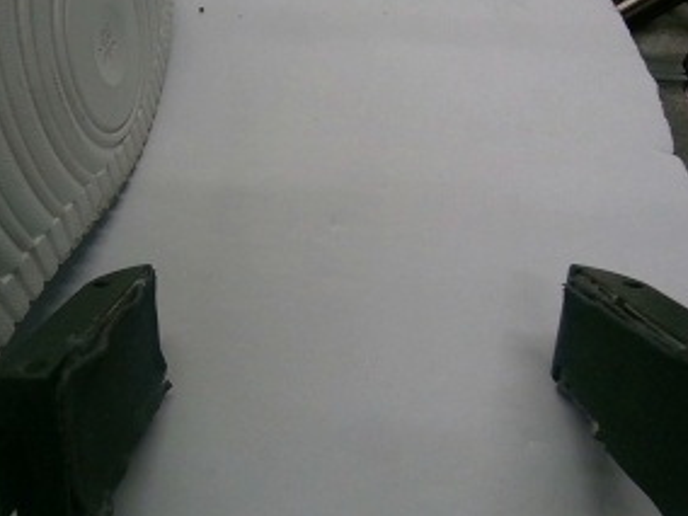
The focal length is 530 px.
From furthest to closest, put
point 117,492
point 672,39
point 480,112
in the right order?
point 672,39, point 480,112, point 117,492

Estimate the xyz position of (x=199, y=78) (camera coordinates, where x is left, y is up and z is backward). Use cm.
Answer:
(4.3, 5.3, -15.5)

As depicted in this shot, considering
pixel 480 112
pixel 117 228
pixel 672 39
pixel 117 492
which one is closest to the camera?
pixel 117 492

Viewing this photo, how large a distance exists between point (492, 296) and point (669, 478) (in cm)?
5.3

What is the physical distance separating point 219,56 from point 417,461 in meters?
0.129

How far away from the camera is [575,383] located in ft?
0.294

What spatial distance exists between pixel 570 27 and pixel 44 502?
190 mm

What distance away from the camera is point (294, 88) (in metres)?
0.154

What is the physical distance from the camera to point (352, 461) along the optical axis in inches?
3.75

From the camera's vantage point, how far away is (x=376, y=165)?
0.451ft

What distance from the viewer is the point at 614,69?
0.537 feet

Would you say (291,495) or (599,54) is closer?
(291,495)

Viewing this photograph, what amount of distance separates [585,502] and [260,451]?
0.190 ft

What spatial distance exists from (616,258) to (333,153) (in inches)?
2.84

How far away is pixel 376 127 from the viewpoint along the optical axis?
146mm

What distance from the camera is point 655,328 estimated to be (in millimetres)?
72

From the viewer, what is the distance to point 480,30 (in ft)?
0.570

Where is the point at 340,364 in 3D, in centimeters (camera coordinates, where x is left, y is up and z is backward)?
(0.1, -2.1, -10.6)

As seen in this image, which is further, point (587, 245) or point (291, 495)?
point (587, 245)

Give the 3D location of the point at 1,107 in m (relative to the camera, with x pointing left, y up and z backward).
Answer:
(0.055, 0.024, -0.081)

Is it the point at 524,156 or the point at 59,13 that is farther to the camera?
the point at 524,156

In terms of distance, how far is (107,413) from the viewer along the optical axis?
67mm

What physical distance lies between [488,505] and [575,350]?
0.103 ft
